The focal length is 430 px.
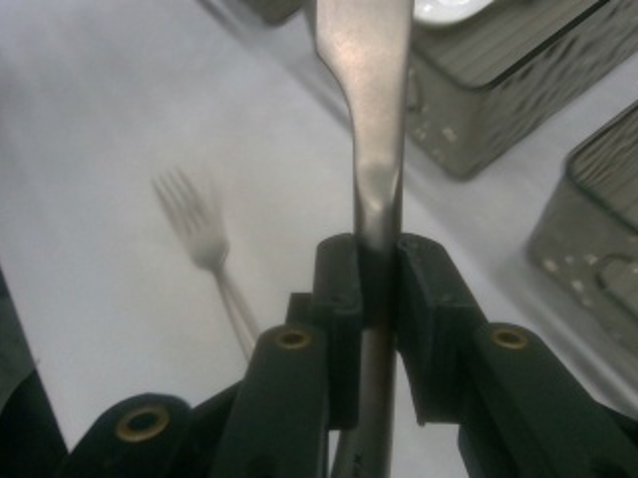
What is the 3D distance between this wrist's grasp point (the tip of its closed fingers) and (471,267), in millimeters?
129

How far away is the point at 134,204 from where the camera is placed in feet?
0.93

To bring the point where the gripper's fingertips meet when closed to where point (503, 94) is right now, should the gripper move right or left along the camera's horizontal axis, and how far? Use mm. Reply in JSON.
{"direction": "right", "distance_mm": 66}

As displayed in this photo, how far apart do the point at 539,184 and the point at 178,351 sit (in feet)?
0.71

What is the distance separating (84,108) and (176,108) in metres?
0.08

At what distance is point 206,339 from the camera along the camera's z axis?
238 mm

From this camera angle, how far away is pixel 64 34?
1.200 feet

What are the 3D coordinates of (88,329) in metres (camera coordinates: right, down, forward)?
(-0.134, 0.053, 0.257)

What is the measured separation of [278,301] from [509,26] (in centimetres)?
22.9

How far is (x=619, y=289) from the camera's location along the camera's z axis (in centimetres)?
16.7

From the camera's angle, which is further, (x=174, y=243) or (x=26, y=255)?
(x=26, y=255)

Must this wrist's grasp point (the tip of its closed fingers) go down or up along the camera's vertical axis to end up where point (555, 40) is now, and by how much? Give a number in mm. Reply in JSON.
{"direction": "up", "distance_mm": 92}

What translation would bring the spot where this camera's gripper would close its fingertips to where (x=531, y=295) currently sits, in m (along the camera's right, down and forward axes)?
(0.092, 0.020, 0.099)

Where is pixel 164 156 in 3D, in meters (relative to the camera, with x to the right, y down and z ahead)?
(-0.103, -0.056, 0.295)

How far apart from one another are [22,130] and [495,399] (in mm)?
383

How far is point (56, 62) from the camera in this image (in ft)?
1.16

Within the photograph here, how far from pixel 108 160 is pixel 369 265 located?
10.69 inches

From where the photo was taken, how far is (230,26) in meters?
0.33

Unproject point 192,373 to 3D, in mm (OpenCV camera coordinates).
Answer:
(-67, 72, 233)

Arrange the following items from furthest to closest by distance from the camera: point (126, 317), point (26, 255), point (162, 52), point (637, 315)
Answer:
point (162, 52) > point (26, 255) > point (126, 317) > point (637, 315)

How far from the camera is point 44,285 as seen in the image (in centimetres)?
27.5

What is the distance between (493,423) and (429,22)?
267 millimetres

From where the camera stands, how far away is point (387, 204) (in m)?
0.09

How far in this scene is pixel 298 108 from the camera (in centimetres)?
28.7

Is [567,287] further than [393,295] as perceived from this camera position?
Yes

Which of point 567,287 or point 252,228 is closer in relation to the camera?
point 567,287

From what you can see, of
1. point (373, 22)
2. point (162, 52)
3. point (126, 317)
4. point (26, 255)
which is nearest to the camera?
point (373, 22)
